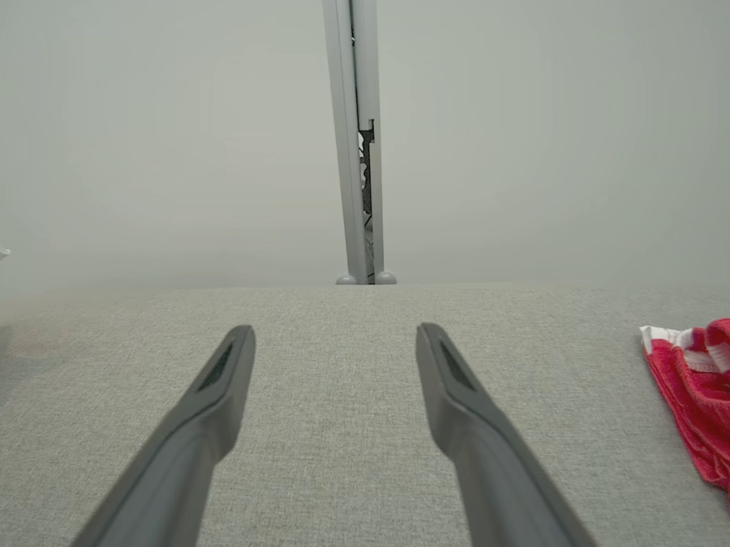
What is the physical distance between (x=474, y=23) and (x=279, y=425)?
0.57 meters

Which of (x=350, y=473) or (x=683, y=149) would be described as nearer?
(x=350, y=473)

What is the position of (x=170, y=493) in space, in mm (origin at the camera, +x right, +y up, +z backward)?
(-30, -34, -60)

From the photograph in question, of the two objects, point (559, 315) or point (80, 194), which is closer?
point (559, 315)

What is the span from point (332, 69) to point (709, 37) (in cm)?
49.5

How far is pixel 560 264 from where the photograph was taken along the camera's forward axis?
0.70 metres

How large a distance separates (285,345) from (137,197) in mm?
531

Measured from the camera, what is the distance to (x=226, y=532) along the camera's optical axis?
18.8cm

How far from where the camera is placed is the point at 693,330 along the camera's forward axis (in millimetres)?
276

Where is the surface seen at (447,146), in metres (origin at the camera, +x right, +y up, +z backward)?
(0.126, 0.195, -0.628)

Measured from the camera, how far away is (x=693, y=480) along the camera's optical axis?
0.21 metres

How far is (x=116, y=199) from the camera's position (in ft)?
2.25

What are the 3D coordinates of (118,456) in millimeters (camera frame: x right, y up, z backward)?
(-146, -110, -228)

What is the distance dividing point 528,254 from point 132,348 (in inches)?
23.89

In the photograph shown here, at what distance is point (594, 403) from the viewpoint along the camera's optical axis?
25.9 cm

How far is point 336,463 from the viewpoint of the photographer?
22.0 centimetres

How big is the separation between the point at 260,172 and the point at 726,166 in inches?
27.26

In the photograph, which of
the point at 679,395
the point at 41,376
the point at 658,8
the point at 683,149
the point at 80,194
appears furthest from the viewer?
the point at 80,194

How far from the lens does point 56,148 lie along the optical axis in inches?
25.44

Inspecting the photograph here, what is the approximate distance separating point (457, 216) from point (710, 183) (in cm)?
36.1

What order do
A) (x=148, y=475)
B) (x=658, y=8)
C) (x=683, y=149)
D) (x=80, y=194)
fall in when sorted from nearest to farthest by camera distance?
(x=148, y=475) → (x=658, y=8) → (x=683, y=149) → (x=80, y=194)

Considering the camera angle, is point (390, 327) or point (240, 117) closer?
point (390, 327)

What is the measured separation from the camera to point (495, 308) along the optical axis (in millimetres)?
375
